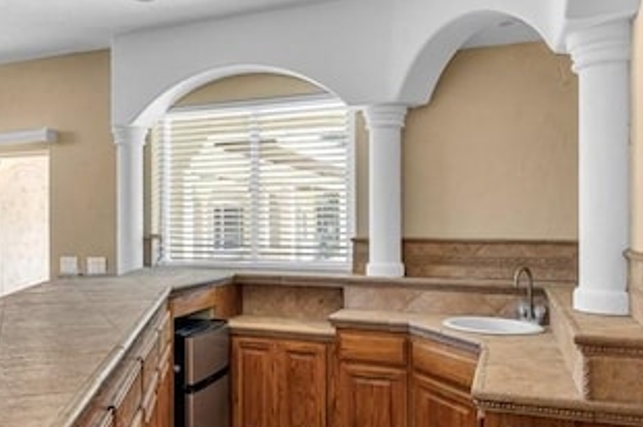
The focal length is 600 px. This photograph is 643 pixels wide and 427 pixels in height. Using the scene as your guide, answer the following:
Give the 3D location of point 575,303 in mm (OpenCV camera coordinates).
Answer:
(985, 357, 2470)

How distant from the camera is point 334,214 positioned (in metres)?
3.99

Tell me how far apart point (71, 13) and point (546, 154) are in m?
2.95

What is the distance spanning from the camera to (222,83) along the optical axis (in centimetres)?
421

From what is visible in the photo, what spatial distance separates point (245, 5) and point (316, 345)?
2.01 m

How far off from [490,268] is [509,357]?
132 centimetres

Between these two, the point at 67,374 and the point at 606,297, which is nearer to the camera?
the point at 67,374

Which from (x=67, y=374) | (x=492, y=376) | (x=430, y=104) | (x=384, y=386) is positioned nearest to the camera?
(x=67, y=374)

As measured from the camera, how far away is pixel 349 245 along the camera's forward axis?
3.95 m

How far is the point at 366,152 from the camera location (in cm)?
391

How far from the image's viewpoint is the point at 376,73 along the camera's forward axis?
3458 mm

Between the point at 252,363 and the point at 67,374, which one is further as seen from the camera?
the point at 252,363

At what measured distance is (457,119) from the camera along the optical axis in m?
3.70

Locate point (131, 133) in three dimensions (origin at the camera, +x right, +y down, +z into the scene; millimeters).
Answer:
(-1351, -563, 4080)

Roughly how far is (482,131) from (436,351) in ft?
4.75

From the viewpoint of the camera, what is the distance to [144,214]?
4357 millimetres

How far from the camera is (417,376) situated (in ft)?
9.78

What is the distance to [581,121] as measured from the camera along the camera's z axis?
249cm

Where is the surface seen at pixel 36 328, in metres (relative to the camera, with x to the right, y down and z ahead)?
(-0.91, 0.37, 1.80)

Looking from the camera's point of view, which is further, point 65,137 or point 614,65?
point 65,137

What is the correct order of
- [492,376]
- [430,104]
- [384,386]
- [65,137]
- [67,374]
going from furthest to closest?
[65,137], [430,104], [384,386], [492,376], [67,374]

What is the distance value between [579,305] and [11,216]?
6.46 m

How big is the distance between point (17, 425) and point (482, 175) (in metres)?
3.13
